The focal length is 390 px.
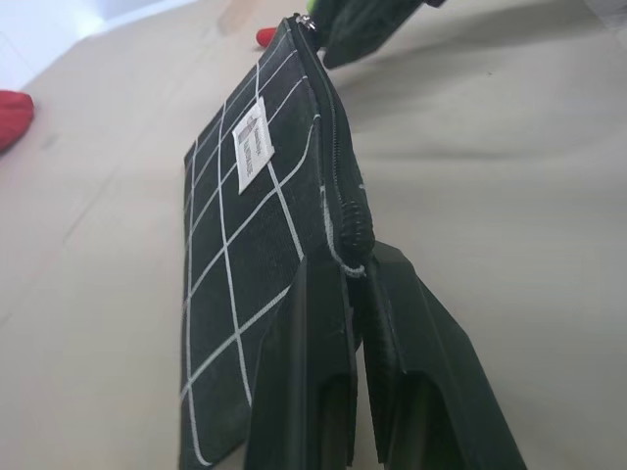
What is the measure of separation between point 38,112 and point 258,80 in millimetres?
468

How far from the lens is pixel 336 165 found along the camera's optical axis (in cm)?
10.3

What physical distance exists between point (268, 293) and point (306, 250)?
0.026 meters

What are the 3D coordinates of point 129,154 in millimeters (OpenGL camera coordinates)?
(-155, 67, -329)

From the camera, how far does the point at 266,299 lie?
122mm

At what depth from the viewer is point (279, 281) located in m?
0.118

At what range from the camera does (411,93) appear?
0.742 ft

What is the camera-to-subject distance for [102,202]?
0.297m

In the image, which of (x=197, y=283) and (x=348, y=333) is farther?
(x=197, y=283)

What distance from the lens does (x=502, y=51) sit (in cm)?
22.7

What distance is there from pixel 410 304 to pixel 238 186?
0.115 metres

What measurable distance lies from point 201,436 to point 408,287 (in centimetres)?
10.7

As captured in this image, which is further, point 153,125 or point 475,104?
point 153,125

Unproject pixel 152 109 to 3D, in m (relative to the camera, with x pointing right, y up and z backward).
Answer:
(-0.154, 0.120, -0.373)

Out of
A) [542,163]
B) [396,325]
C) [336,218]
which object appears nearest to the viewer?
[396,325]

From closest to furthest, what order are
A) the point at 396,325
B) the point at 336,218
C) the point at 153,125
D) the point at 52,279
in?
the point at 396,325 < the point at 336,218 < the point at 52,279 < the point at 153,125

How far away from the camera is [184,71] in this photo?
0.405 m

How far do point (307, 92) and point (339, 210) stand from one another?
0.214 feet

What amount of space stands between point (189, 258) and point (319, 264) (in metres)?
0.135

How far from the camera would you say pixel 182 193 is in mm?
260

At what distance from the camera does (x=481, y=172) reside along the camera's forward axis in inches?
7.03

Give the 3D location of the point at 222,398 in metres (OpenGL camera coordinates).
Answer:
(-0.031, -0.056, -0.132)

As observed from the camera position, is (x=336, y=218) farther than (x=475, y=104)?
No
